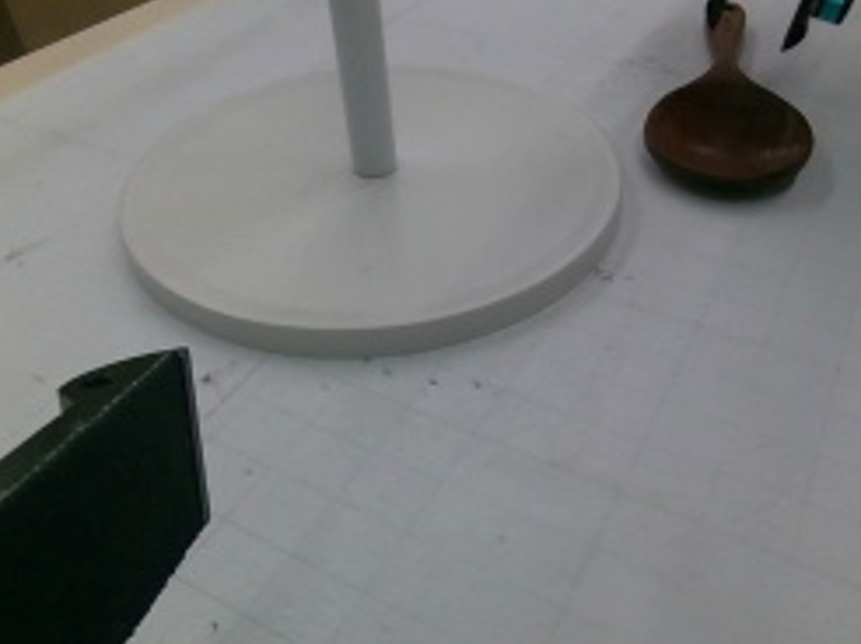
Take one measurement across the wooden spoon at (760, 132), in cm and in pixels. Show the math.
Real size ≈ 6.1 cm
Edge pixels: (694, 82), (803, 164)
Size in pixels = sqrt((803 - 694)^2 + (164 - 82)^2) = 136 px
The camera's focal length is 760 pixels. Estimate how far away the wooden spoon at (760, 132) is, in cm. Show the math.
Distance = focal length * real size / size in pixels = 760 * 6.1 / 136 = 34.1 cm
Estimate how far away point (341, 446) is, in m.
0.22
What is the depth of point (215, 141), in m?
0.34
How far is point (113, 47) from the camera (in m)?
0.46
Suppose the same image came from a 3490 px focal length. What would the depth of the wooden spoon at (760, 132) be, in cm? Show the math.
Distance = focal length * real size / size in pixels = 3490 * 6.1 / 136 = 156.5 cm
